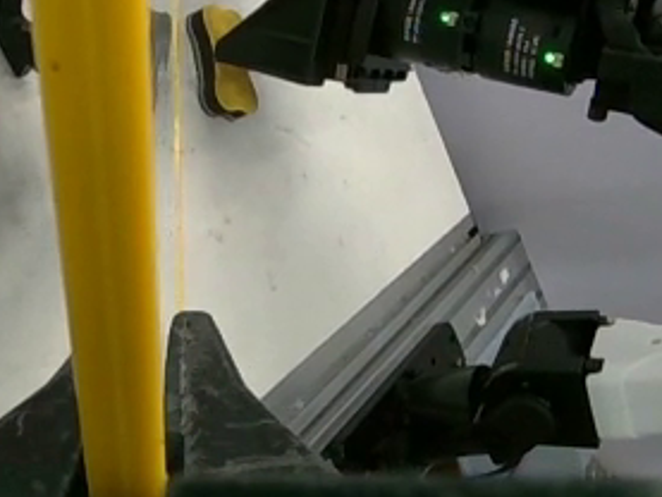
1. Distance, the spot at pixel (285, 192) to the spot at pixel (474, 206)? Use centimeters. Digits only.
33.5
2. Checking: how far is the spot at pixel (299, 82) from the spot at pixel (204, 452)? Use centimeters. Digits only.
46.7
3. is the spot at pixel (204, 452) behind the spot at pixel (357, 247) depth-wise
True or false?
false
4. From this vantage point, how far off is the spot at pixel (364, 103)? Use centimeters. Digits only.
76.5
